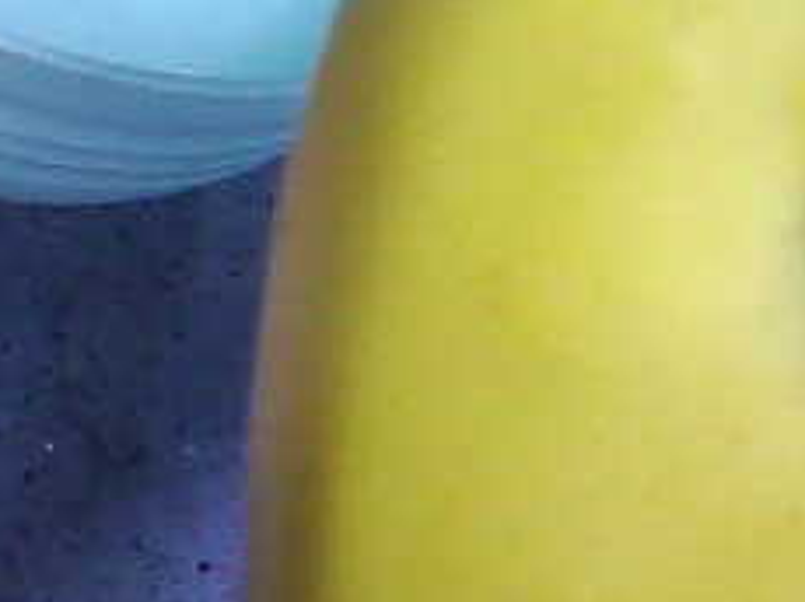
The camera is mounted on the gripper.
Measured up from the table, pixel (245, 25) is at 25 millimetres.
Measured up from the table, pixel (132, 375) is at 0 millimetres.
